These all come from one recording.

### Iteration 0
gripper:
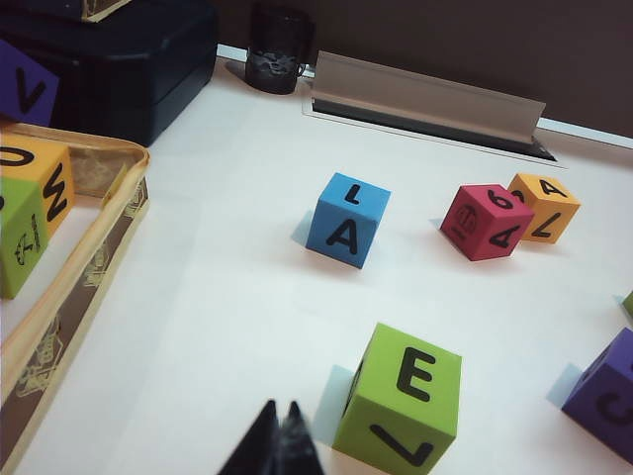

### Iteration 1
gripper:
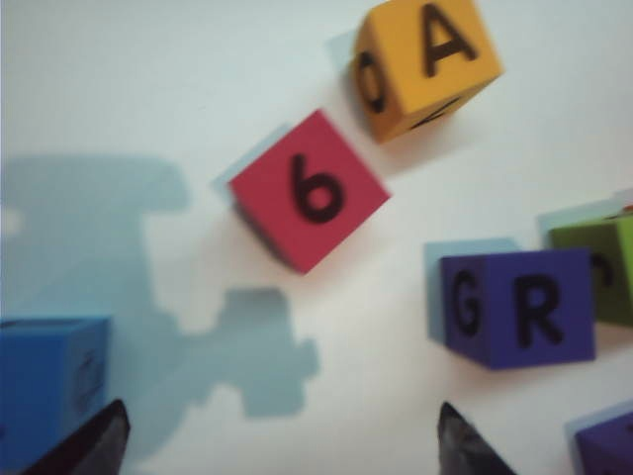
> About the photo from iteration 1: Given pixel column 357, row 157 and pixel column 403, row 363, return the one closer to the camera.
Between pixel column 357, row 157 and pixel column 403, row 363, the one closer to the camera is pixel column 357, row 157.
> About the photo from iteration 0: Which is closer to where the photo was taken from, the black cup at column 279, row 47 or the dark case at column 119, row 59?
When the black cup at column 279, row 47 and the dark case at column 119, row 59 are compared by distance to the camera, the closer is the dark case.
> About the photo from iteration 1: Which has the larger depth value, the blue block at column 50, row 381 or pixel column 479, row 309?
As for the blue block at column 50, row 381 and pixel column 479, row 309, the farther away is pixel column 479, row 309.
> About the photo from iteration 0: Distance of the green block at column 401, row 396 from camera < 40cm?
Yes.
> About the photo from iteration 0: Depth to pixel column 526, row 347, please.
Pixel column 526, row 347 is at a depth of 34.1cm.
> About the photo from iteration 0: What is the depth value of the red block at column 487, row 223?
The distance from the camera to the red block at column 487, row 223 is 39.4cm.
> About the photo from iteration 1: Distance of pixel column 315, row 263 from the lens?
The range from the camera to pixel column 315, row 263 is 18.8cm.
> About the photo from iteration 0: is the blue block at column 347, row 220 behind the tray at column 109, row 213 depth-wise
Yes.
